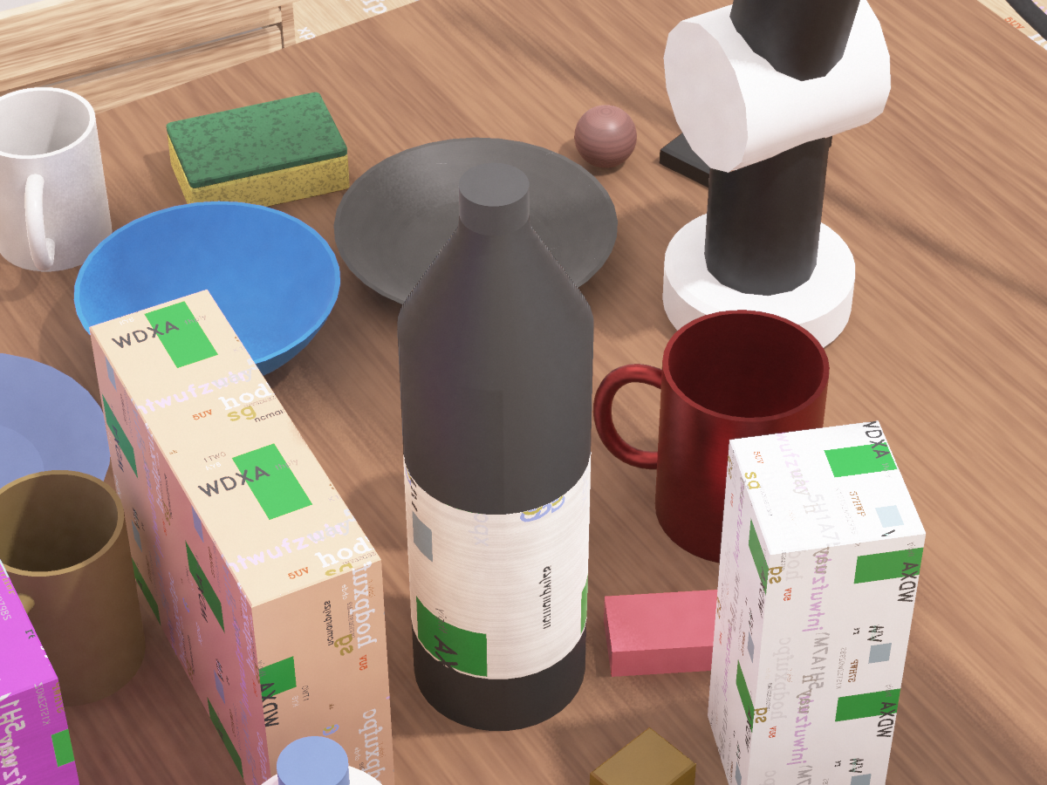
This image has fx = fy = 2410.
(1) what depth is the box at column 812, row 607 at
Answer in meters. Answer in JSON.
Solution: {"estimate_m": 1.05}
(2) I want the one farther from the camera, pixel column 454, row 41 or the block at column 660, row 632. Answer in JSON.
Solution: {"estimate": "pixel column 454, row 41"}
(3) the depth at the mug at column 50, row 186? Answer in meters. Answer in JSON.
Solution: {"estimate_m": 1.42}
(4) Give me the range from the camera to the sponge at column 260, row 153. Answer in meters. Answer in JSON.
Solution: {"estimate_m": 1.50}
